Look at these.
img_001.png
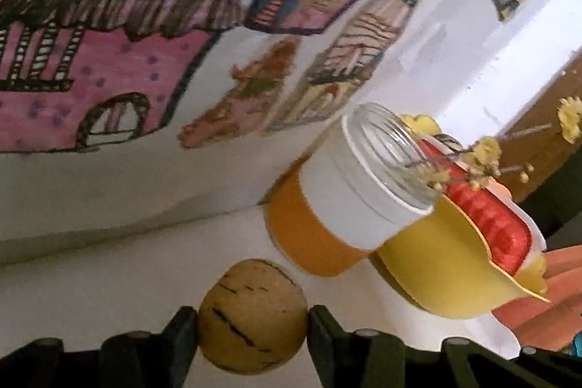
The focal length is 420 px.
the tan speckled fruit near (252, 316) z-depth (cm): 14.3
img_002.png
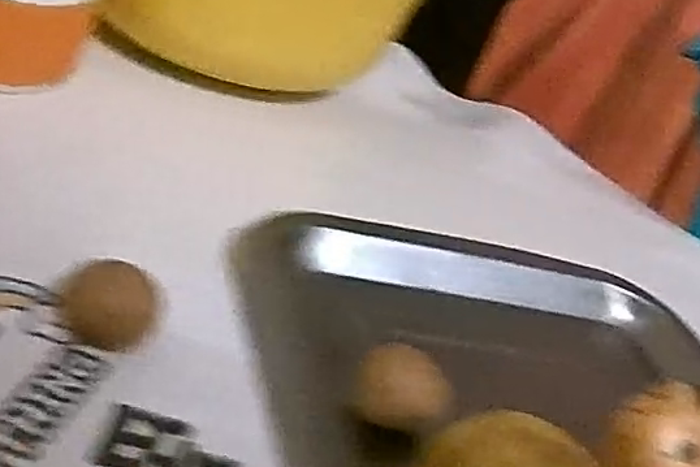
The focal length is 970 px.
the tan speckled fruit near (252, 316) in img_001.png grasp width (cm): 4.4
